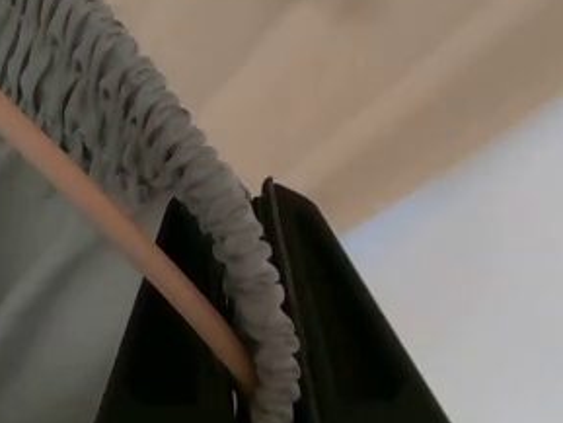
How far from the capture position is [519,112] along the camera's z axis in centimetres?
83.7

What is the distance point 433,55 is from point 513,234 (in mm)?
287

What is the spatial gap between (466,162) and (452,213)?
0.238 ft

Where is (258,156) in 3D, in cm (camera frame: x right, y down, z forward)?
(-3.2, -7.0, 82.6)

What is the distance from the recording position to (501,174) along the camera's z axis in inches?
34.57

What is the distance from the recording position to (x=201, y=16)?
55.1 centimetres

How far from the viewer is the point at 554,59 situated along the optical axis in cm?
76.0

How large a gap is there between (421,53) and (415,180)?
275mm

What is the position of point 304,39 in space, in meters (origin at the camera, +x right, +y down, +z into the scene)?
(0.021, -0.167, 0.634)

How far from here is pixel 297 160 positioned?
0.85m

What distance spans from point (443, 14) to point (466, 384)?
1.726 ft

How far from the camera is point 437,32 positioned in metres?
0.68

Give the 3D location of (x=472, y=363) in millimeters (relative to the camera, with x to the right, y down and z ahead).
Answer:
(262, 213, 918)

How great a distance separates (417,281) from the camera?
97.3 centimetres

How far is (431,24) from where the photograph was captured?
0.66m

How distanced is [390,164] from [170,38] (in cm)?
44.5

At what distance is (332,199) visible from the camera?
98.9 centimetres

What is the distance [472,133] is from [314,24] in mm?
341
